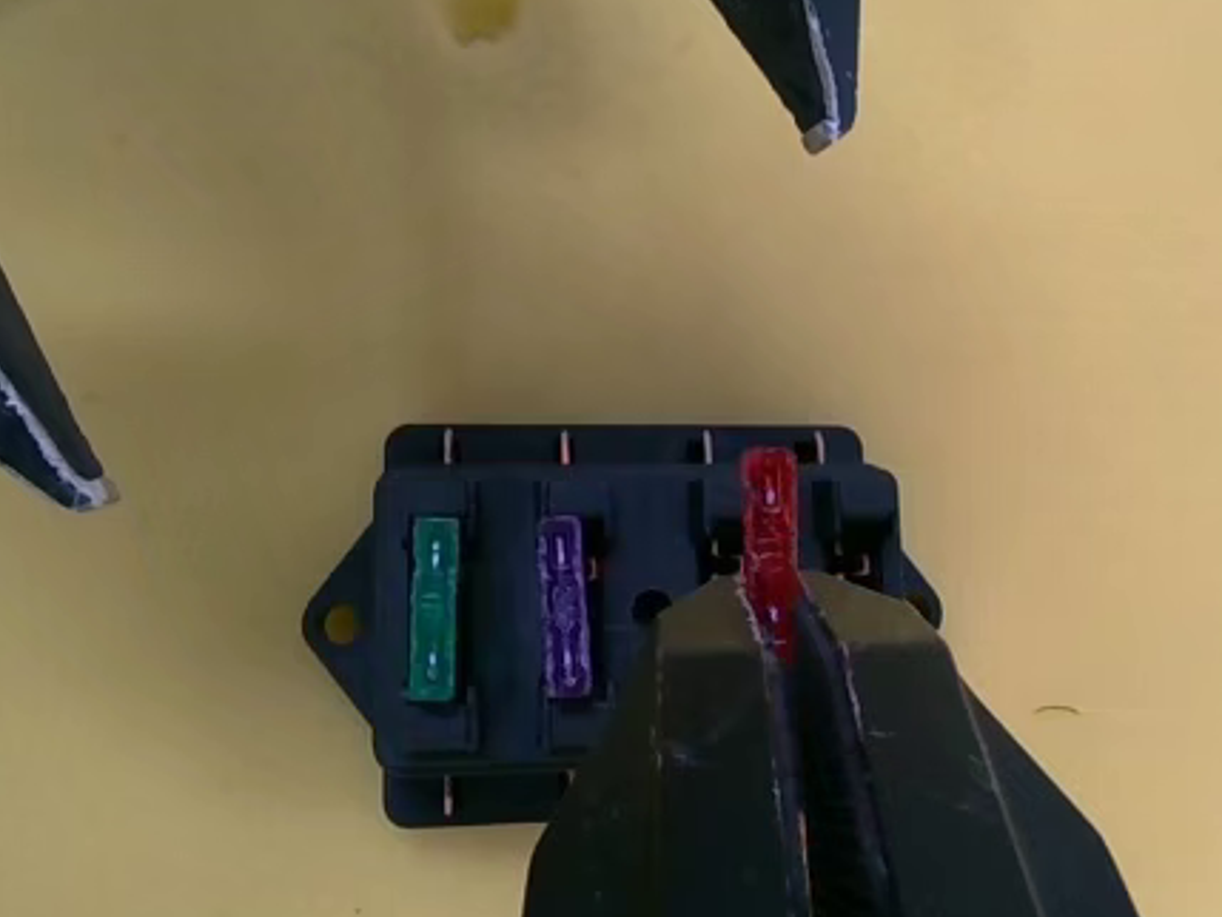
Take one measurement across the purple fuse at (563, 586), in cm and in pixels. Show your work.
Actual size ~ 2.1 cm
Opposite edges: (560, 516), (569, 698)
Size in pixels = sqrt((569 - 560)**2 + (698 - 516)**2) = 182 px
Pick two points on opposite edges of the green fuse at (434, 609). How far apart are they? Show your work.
Actual size ~ 2.1 cm
Opposite edges: (432, 702), (436, 520)
Size in pixels = sqrt((436 - 432)**2 + (702 - 520)**2) = 182 px
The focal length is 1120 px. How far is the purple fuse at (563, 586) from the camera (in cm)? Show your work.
Distance = focal length * actual size / size in pixels = 1120 * 2.1 / 182 = 12.9 cm
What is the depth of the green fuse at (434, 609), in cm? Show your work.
Distance = focal length * actual size / size in pixels = 1120 * 2.1 / 182 = 12.9 cm
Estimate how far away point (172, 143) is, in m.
0.150
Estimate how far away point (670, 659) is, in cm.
7.6
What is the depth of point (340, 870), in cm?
14.2
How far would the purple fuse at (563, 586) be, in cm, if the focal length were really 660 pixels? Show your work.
Distance = focal length * actual size / size in pixels = 660 * 2.1 / 182 = 7.6 cm
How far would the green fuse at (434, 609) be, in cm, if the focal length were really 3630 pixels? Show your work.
Distance = focal length * actual size / size in pixels = 3630 * 2.1 / 182 = 41.9 cm
